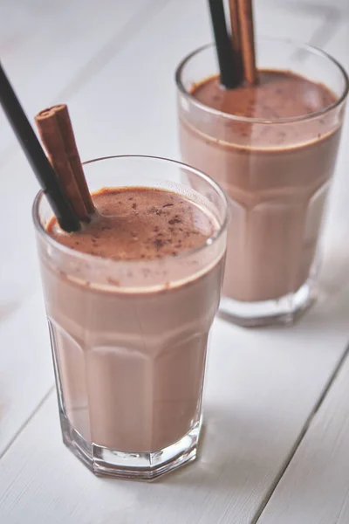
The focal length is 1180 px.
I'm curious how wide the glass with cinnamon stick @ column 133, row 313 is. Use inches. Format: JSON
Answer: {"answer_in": 3.2}
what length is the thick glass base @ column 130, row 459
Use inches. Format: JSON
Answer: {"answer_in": 2.5}
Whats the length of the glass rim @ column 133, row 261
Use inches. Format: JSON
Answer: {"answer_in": 3.5}
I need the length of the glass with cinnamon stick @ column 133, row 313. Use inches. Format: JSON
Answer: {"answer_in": 6.0}
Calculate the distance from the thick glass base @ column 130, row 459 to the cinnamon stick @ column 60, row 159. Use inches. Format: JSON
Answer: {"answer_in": 6.5}
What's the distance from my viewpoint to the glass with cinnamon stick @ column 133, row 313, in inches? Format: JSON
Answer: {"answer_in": 21.1}
